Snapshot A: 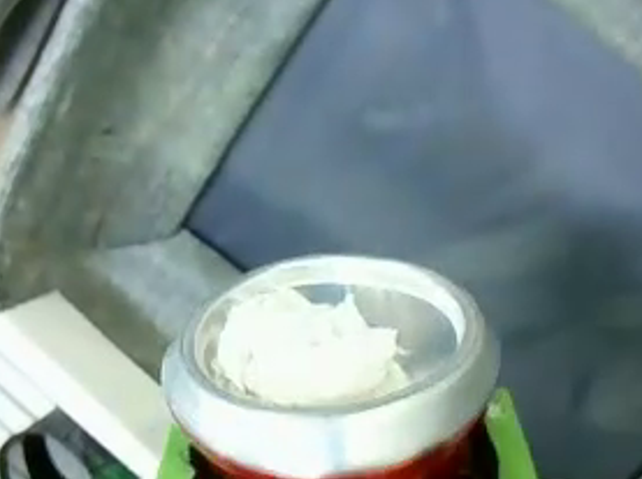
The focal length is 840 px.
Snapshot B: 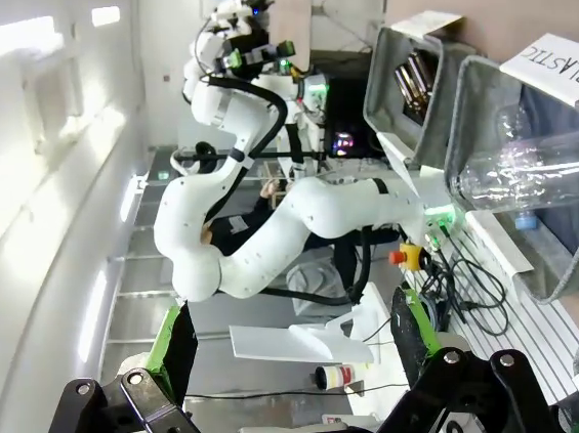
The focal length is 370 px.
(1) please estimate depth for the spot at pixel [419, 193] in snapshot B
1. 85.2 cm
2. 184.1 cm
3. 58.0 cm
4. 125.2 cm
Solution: 1.
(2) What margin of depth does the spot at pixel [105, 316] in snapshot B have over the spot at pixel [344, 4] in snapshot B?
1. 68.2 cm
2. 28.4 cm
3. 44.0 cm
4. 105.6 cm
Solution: 1.
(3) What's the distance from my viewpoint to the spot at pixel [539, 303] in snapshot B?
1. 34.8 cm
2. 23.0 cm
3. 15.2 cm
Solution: 1.
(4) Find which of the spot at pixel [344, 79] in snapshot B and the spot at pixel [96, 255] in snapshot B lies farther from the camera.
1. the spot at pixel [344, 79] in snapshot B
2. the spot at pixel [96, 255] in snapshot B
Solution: 2.
